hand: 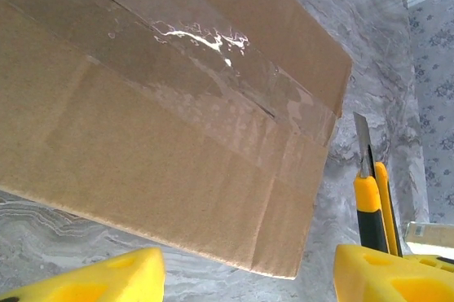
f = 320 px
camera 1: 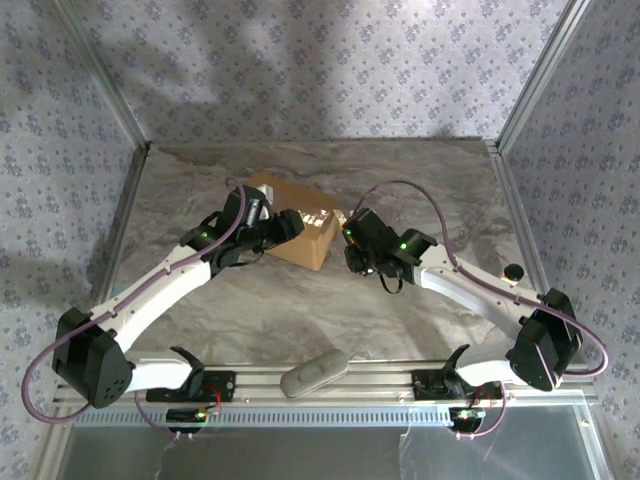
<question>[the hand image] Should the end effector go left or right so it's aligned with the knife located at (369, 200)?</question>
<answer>Right.</answer>
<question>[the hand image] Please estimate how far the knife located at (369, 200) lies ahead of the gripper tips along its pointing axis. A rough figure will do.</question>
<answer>8 centimetres.</answer>
